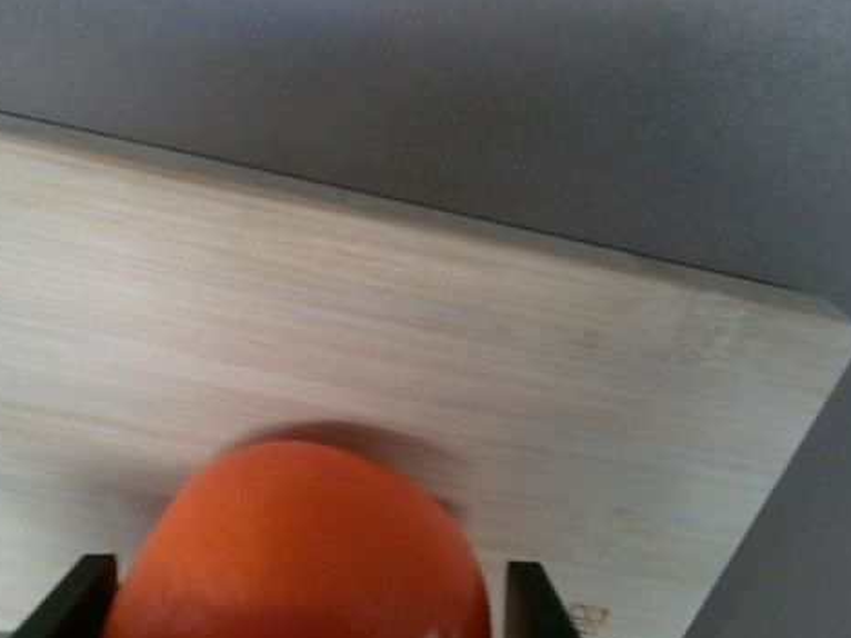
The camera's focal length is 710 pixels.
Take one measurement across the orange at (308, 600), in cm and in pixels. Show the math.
Real span ~ 7.0 cm
Opposite edges: (115, 600), (488, 600)
Span in the image = 488 - 115 = 373 px
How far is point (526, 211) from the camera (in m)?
0.144
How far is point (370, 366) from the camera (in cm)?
14.5
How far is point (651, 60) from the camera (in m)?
0.131
